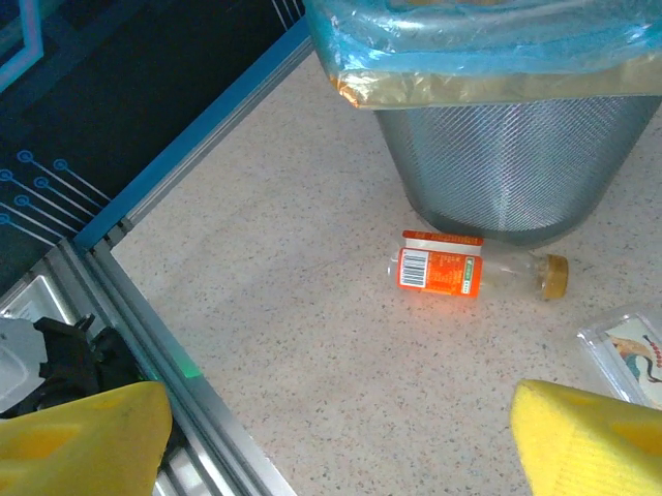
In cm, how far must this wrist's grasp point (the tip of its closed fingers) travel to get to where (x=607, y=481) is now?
5.2

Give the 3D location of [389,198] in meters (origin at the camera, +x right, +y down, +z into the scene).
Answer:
(0.068, -0.064, 0.488)

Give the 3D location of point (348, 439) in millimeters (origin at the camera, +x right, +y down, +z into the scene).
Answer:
(15, 178, 382)

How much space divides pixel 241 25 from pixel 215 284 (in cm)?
44.4

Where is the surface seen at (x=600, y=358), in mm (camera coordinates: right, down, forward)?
(222, 88, 332)

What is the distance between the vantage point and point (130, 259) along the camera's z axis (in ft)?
1.90

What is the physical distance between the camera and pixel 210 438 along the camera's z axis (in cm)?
42.8

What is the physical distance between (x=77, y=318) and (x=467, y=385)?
51.6 centimetres

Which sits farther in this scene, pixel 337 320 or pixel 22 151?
pixel 22 151

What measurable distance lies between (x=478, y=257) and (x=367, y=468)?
0.708 ft

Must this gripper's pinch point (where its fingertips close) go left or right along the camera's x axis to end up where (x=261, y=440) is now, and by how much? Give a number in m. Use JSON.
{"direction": "left", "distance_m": 0.073}

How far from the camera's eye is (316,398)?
408 millimetres

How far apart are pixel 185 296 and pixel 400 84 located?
398 mm

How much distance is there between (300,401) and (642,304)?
0.33 metres

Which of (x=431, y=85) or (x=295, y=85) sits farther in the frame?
(x=295, y=85)

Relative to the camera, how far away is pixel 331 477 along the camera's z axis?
371 millimetres

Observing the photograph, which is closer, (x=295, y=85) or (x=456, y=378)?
(x=456, y=378)

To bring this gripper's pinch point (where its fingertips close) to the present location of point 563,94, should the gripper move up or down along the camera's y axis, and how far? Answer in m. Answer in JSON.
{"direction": "up", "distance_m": 0.115}

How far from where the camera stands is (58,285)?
0.60m

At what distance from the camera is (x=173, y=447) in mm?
429

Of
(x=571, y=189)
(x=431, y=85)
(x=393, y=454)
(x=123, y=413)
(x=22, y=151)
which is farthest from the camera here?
(x=22, y=151)

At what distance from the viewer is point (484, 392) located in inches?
14.34

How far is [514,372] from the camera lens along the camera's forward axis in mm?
364

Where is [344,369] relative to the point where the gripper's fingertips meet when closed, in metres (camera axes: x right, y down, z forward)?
(0.011, 0.085, 0.320)

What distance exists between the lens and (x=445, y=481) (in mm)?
343

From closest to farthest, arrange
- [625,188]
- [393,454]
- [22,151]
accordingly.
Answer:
[393,454] < [625,188] < [22,151]

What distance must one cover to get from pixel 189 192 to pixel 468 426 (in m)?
0.48
